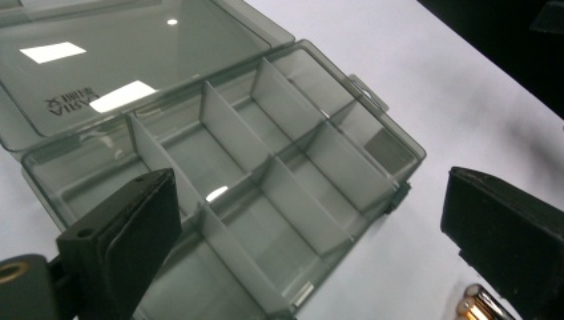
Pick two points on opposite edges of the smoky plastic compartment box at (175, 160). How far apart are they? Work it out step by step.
Actual span ≈ 22.6 cm
Edge pixels: (20, 160), (421, 160)
Span in the image = 421 − 20 = 401 px
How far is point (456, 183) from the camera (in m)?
0.089
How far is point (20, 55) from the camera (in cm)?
18.9
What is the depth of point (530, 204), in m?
0.073
